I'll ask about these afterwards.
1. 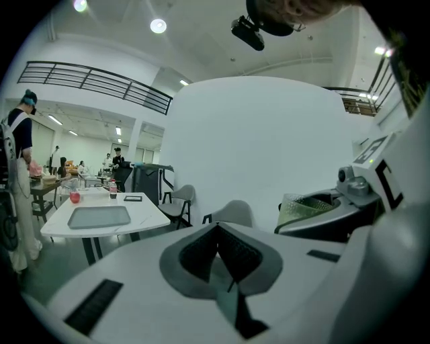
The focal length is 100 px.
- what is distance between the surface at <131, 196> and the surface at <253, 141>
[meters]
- about 1.41 m
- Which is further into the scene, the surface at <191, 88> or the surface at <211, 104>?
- the surface at <191, 88>
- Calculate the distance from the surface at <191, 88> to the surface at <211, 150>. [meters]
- about 2.19 m
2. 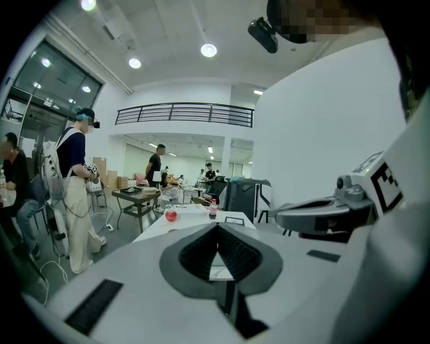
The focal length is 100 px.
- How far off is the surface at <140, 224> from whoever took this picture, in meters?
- about 1.25 m
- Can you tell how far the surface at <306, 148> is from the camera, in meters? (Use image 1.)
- about 0.80 m
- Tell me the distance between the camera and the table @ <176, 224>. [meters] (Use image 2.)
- about 0.61 m
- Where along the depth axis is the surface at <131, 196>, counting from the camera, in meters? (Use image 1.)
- about 0.74 m
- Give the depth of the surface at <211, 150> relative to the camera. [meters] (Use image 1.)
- about 1.54 m
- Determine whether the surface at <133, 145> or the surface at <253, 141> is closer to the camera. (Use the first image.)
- the surface at <253, 141>
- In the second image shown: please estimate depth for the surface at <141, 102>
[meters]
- about 3.50 m
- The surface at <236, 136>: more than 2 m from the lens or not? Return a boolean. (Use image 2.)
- true
